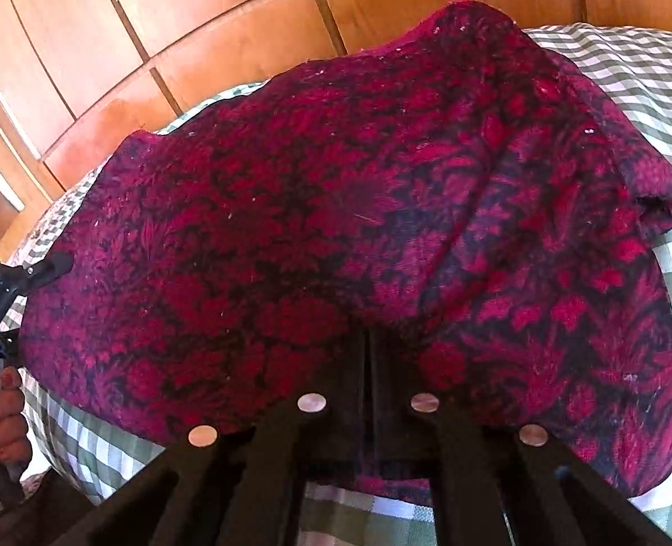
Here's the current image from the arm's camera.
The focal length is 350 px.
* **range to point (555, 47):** 26.2 centimetres
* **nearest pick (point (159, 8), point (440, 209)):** Point (440, 209)
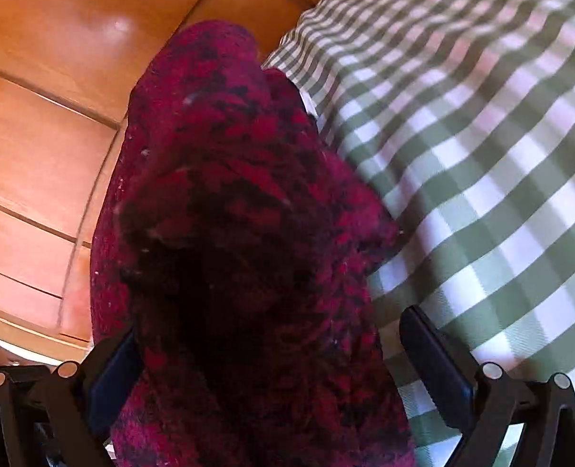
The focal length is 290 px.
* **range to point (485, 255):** 10.7 centimetres
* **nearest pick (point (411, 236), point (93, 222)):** Point (411, 236)
